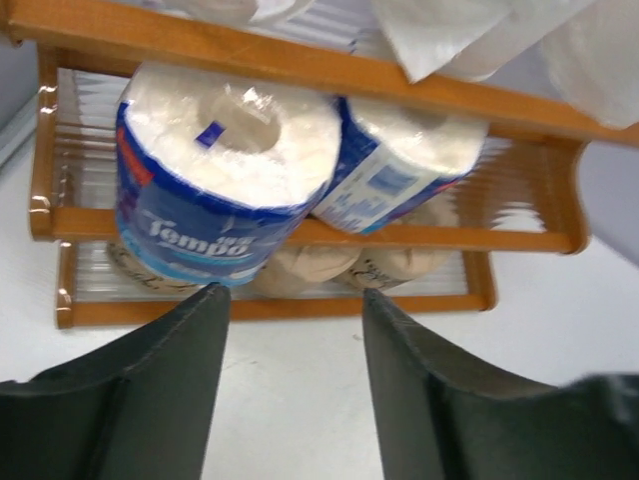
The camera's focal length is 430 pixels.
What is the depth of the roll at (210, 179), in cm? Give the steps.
True span ≈ 9.9 cm
Endpoints: (117, 162), (319, 199)
Span in pixels = √((319 − 117)² + (199 − 162)²) = 205 px
Depth = focal length × true span ÷ span in pixels = 430 × 9.9 ÷ 205 = 20.8 cm
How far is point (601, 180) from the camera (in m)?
0.612
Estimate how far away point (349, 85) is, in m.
0.213
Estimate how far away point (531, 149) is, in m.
0.480
